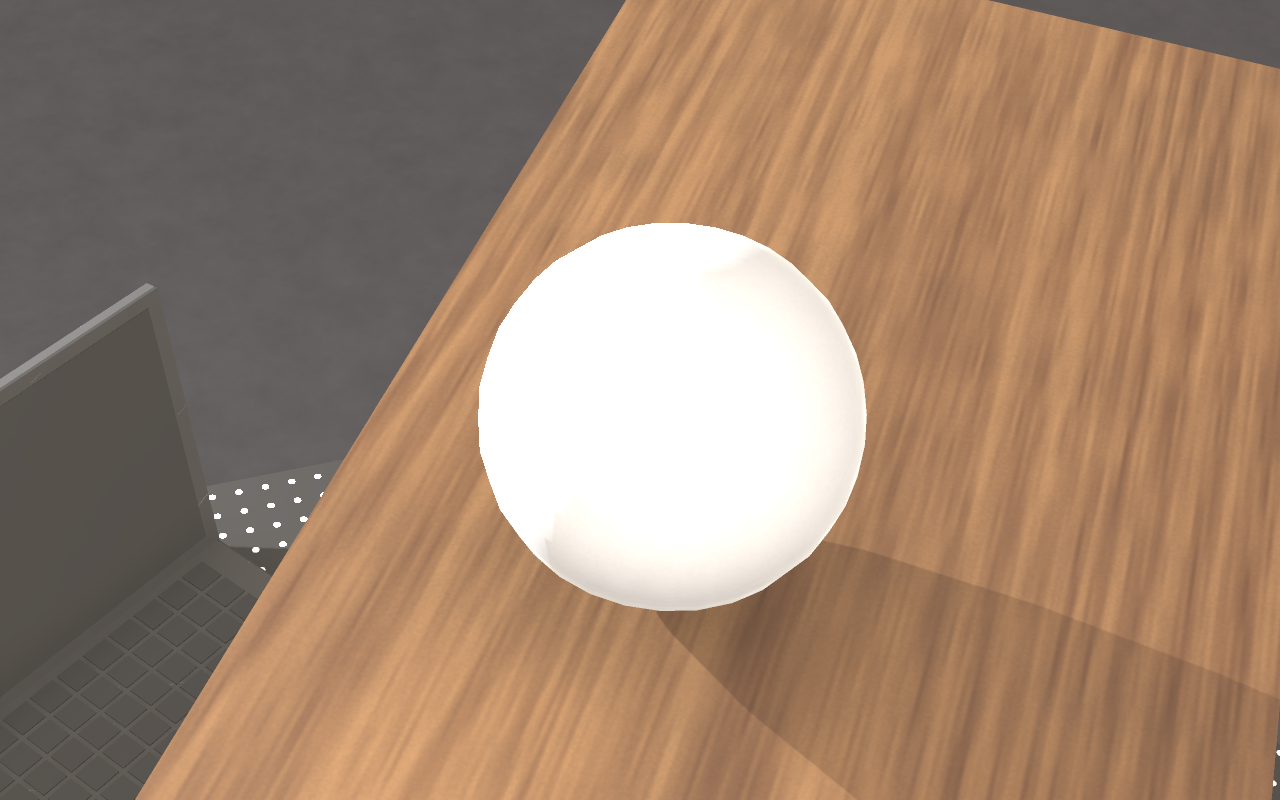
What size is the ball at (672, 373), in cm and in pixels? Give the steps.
Physical span ≈ 6.4 cm
Endpoints: (672, 223), (672, 610)
Span in the image = 610 - 223 = 387 px
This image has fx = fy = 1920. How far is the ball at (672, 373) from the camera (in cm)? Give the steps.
Distance from the camera = focal length · physical span / span in the image = 1920 · 6.4 / 387 = 31.8 cm
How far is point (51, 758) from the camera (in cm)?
102.9
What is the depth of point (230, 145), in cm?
282.1
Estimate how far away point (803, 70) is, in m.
0.47
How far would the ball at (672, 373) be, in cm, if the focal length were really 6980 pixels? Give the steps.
Distance from the camera = focal length · physical span / span in the image = 6980 · 6.4 / 387 = 115.4 cm
